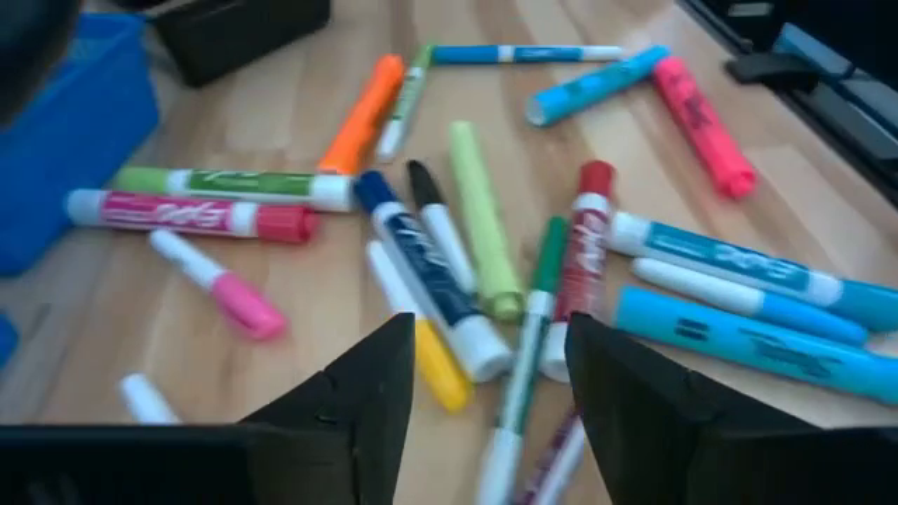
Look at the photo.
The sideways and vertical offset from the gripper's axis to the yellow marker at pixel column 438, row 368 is 1.5 cm left and 4.1 cm down.
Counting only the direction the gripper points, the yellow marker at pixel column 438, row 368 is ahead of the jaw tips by 4.7 cm.
